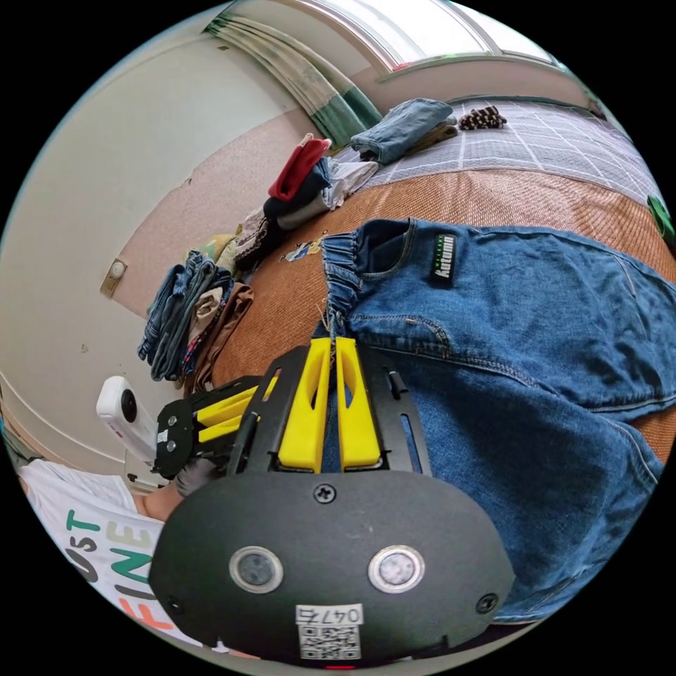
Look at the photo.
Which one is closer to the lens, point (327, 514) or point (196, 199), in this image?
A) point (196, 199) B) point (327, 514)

B

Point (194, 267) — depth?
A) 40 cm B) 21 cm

A

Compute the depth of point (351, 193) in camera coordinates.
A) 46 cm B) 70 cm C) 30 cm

A

